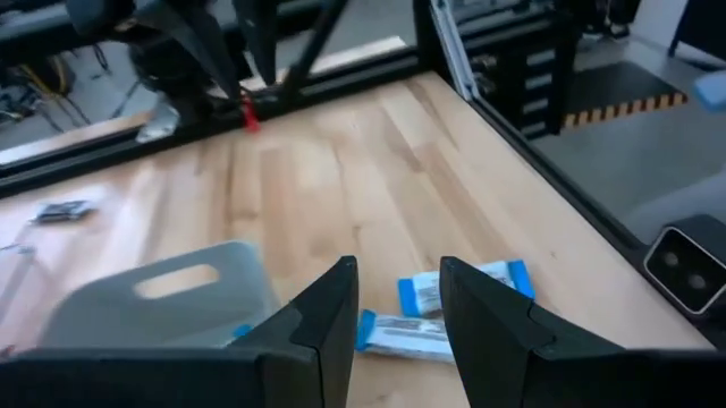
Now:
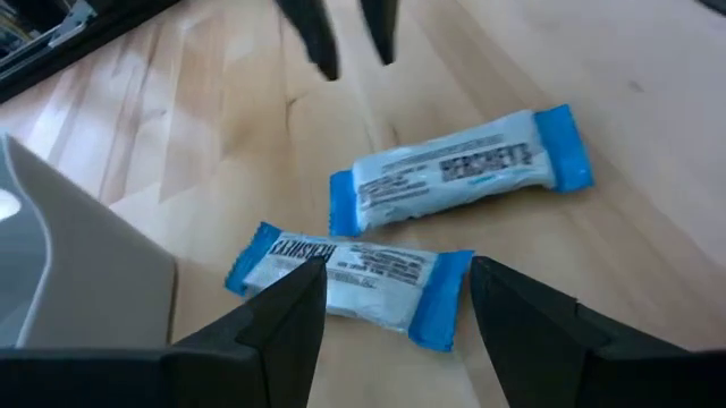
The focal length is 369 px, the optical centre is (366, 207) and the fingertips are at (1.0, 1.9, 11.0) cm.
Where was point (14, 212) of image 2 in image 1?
[212, 281]
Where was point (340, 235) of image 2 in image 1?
[411, 315]
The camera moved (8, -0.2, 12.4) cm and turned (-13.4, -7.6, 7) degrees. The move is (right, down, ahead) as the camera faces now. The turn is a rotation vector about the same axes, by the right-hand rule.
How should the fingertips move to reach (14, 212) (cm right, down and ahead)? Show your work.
Same point in image 1: (212, 281)
Lens distortion: small
Without the rotation = (212, 281) rotated by (13.4, 7.6, -7) degrees = (274, 207)
Parallax in x = 274 - 14 = 260 px
Pixels from centre = 274 - 366 = -92 px
Depth = (focal length * move right - pixels from centre * move ahead) / parallax = (369 * 8 - (-92) * 12.4) / 260 = (2952 - (-1140.8)) / 260 = 4092.8 / 260 = 15.7 cm
Right of the camera ~ -15.2 cm
Down from the camera ~ 0.2 cm
Offset = (right, down, depth) - fingertips = (-15.2, 0.2, 15.7) - (1.0, 1.9, 11.0) = (-16.2, -1.7, 4.7) cm
Between the fingers? no
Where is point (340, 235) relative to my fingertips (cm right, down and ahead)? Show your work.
Same point in image 1: (411, 315)
Lens distortion: small
Without the rotation = (411, 315) rotated by (13.4, 7.6, -7) degrees = (467, 218)
Parallax in x = 467 - 340 = 127 px
Pixels from centre = 467 - 366 = 101 px
Depth = (focal length * move right - pixels from centre * move ahead) / parallax = (369 * 8 - 101 * 12.4) / 127 = (2952 - 1252.4) / 127 = 1699.6 / 127 = 13.4 cm
Right of the camera = (x - centre x) * depth / focal length = (340 - 366) * 13.4 / 369 = -0.9 cm
Down from the camera = (y - centre y) * depth / focal length = (235 - 207) * 13.4 / 369 = 1.0 cm
Offset = (right, down, depth) - fingertips = (-0.9, 1.0, 13.4) - (1.0, 1.9, 11.0) = (-1.9, -0.9, 2.4) cm
Between the fingers? no
